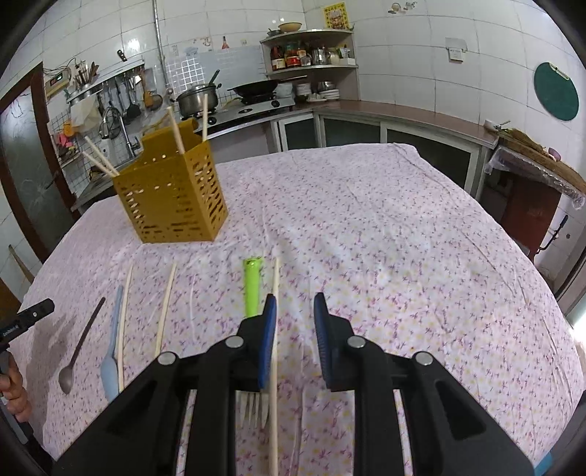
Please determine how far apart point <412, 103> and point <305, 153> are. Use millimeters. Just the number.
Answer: 1301
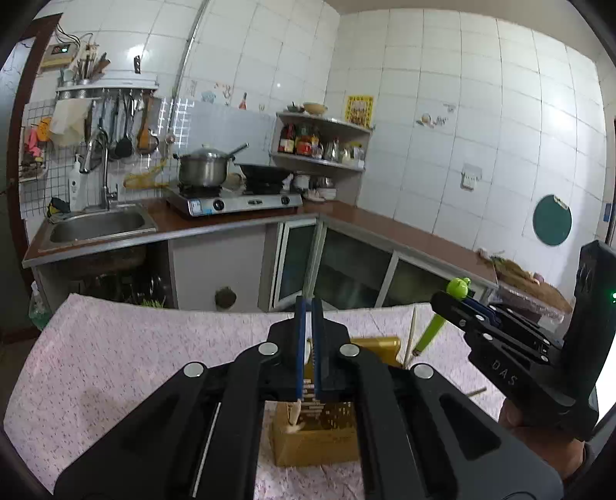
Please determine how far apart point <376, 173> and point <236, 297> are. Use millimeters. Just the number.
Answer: 1347
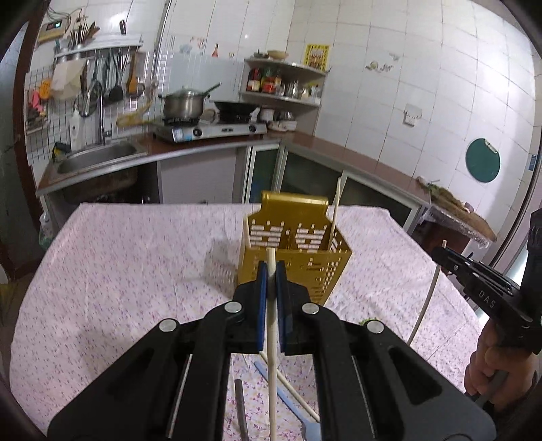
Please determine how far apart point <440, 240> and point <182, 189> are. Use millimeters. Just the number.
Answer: 1653
